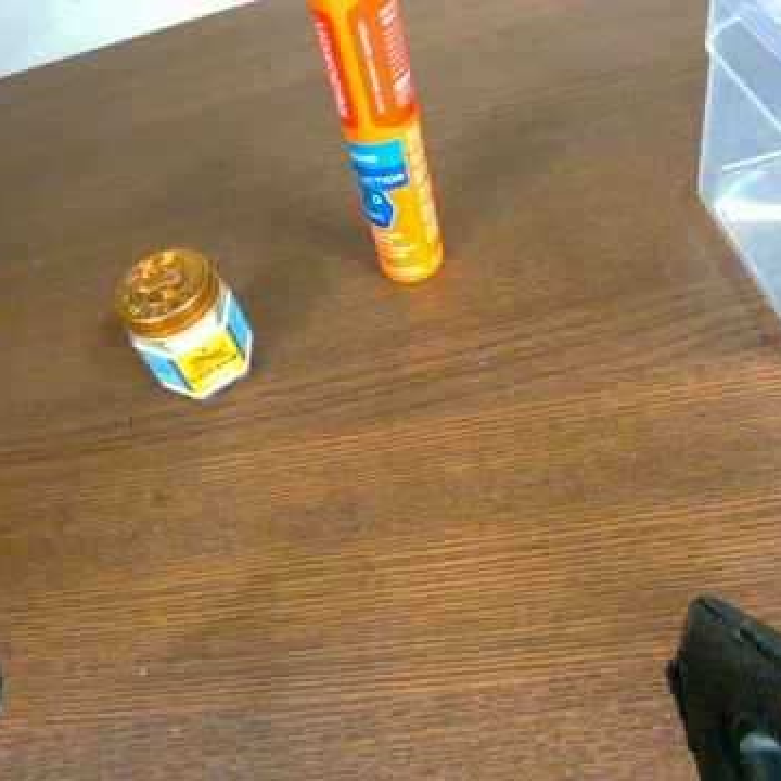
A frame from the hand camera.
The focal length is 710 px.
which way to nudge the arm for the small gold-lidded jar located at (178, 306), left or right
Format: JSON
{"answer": "left"}
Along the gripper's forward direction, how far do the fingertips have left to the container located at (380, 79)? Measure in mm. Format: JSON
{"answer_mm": 186}
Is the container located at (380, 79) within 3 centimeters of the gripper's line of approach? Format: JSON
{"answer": false}
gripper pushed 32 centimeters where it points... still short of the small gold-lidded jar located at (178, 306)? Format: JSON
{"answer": false}
